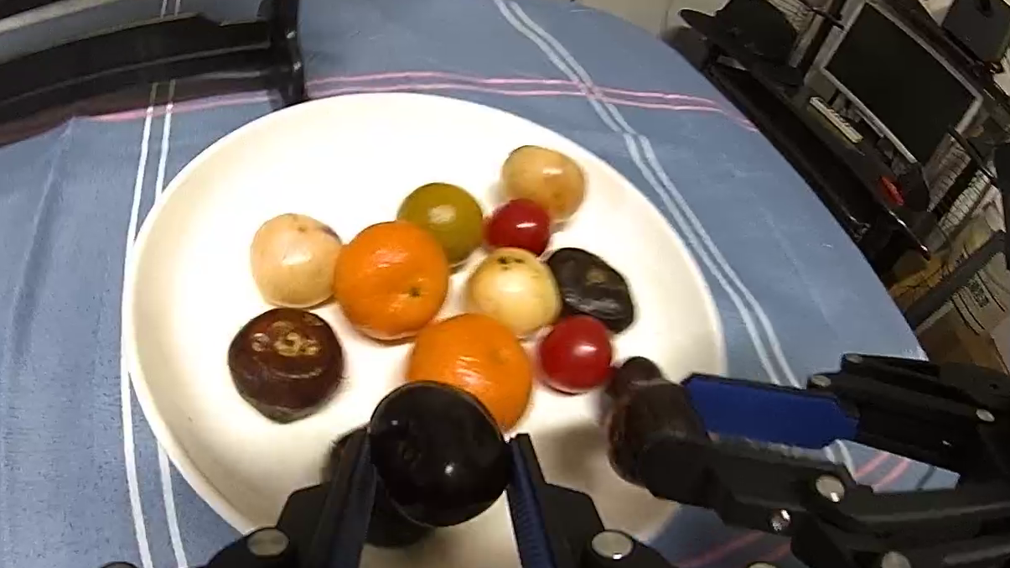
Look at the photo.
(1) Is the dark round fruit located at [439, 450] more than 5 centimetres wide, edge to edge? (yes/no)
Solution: No.
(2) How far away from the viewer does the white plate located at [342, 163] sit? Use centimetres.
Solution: 25.7
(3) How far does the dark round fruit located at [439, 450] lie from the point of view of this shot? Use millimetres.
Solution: 107
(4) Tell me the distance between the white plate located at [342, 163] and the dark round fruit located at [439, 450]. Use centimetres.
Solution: 19.1
